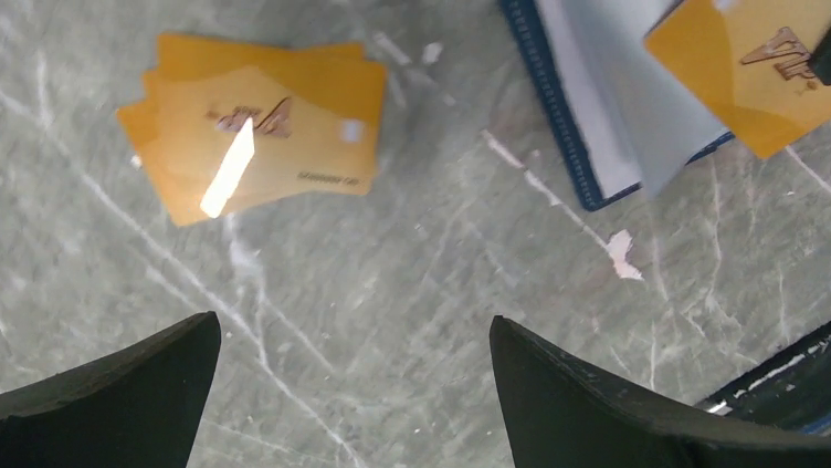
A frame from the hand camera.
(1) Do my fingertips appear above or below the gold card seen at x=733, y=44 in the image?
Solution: Below.
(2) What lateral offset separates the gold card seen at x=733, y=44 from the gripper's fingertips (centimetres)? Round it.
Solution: 14 centimetres to the right.
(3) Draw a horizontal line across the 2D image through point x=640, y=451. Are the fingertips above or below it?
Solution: Above.
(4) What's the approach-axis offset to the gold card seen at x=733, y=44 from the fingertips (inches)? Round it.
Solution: Approx. 4 inches.
